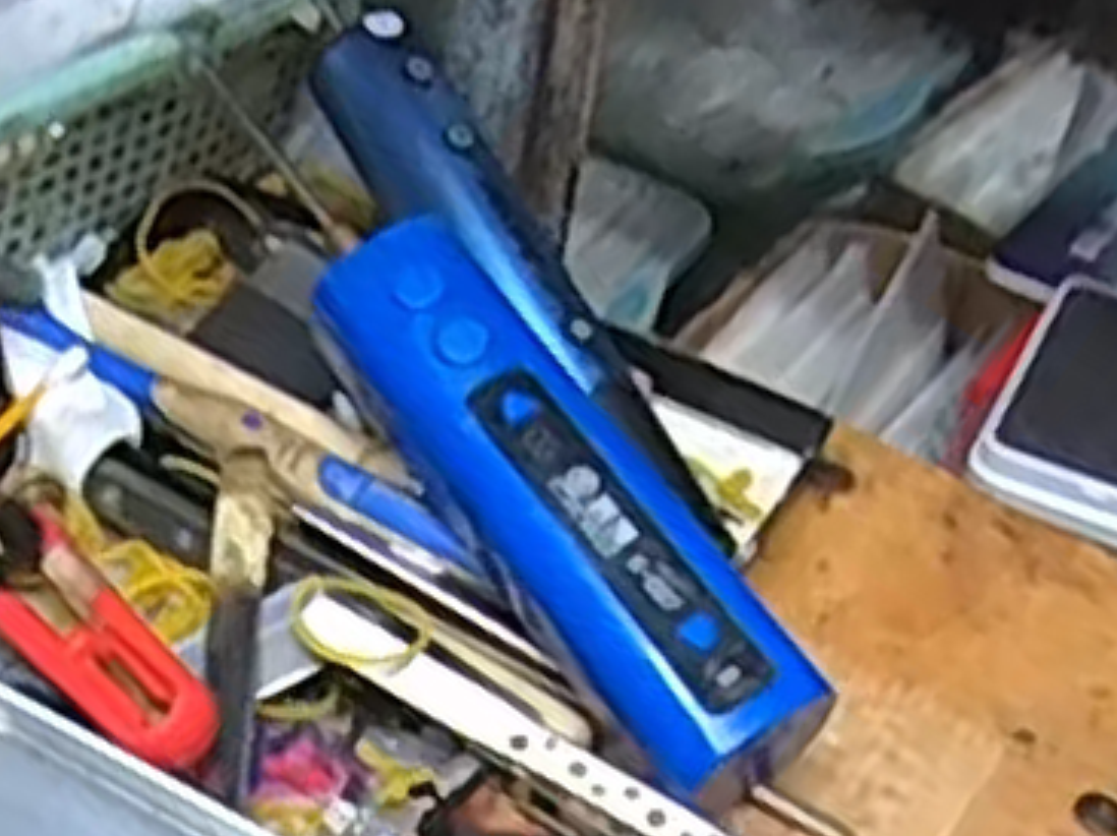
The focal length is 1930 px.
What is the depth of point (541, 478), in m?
0.365
